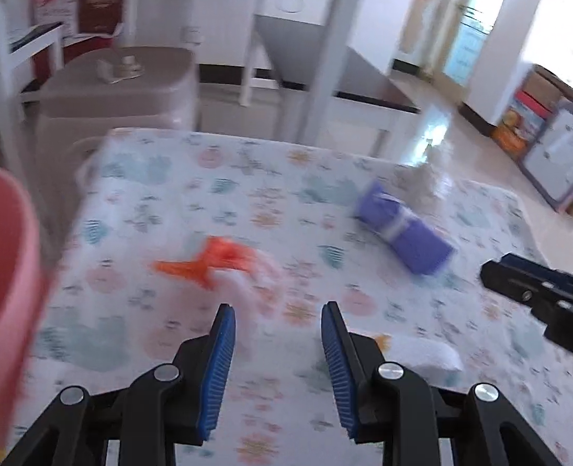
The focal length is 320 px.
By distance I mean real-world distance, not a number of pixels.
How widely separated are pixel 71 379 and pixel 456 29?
355.3cm

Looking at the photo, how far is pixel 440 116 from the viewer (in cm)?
215.8

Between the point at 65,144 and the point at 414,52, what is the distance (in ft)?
10.797

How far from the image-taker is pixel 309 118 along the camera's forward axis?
1.840ft

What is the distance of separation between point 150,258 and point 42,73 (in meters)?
1.691

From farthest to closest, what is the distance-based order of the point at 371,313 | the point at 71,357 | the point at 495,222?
1. the point at 495,222
2. the point at 371,313
3. the point at 71,357

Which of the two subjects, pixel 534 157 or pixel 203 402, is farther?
pixel 534 157

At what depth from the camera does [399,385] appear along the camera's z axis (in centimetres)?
7.1

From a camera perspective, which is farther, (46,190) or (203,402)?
(46,190)

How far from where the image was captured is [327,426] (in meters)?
0.158

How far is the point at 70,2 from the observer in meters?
0.947

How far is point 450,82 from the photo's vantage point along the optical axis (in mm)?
2580

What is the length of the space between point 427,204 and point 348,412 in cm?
26.0

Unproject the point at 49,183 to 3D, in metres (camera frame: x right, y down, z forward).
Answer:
(-0.437, -0.091, 0.473)

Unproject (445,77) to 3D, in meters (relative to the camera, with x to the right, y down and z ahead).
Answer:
(1.579, -1.533, 2.643)

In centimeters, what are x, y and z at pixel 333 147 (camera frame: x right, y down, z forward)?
(20.7, -37.2, 137.3)

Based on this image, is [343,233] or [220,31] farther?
[220,31]

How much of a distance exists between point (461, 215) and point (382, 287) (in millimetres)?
171

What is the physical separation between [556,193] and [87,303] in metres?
2.419

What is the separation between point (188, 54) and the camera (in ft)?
1.801

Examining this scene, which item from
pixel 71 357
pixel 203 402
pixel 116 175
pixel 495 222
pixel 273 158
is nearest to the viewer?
pixel 203 402

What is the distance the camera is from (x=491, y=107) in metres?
2.019

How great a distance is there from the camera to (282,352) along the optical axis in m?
0.186
